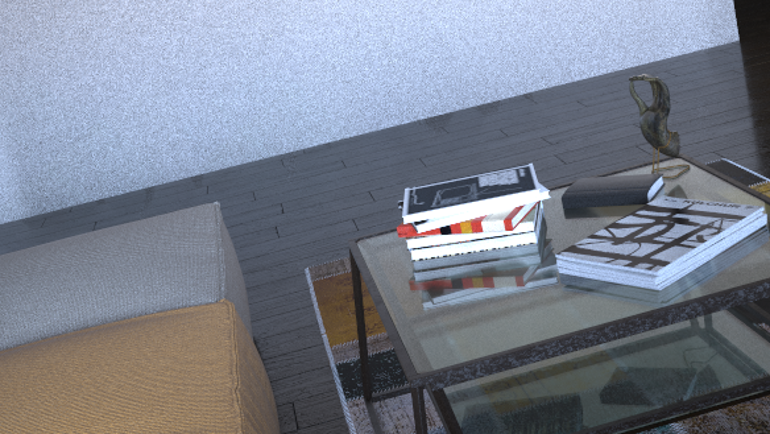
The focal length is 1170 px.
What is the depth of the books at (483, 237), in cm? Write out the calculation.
Edges: (411, 257), (538, 221)
True size: about 26.3 cm
Size in the image = sqrt((538 - 411)^2 + (257 - 221)^2) = 132 px
Distance from the camera = focal length * true size / size in the image = 1170 * 26.3 / 132 = 233.1 cm
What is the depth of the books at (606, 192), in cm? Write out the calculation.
Edges: (562, 198), (663, 183)
True size: about 20.9 cm
Size in the image = sqrt((663 - 562)^2 + (198 - 183)^2) = 102 px
Distance from the camera = focal length * true size / size in the image = 1170 * 20.9 / 102 = 239.7 cm
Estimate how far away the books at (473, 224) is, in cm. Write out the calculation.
Edges: (398, 236), (527, 215)
True size: about 25.7 cm
Size in the image = sqrt((527 - 398)^2 + (236 - 215)^2) = 131 px
Distance from the camera = focal length * true size / size in the image = 1170 * 25.7 / 131 = 229.5 cm
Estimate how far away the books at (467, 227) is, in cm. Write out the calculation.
Edges: (398, 236), (530, 214)
True size: about 26.5 cm
Size in the image = sqrt((530 - 398)^2 + (236 - 214)^2) = 134 px
Distance from the camera = focal length * true size / size in the image = 1170 * 26.5 / 134 = 231.4 cm
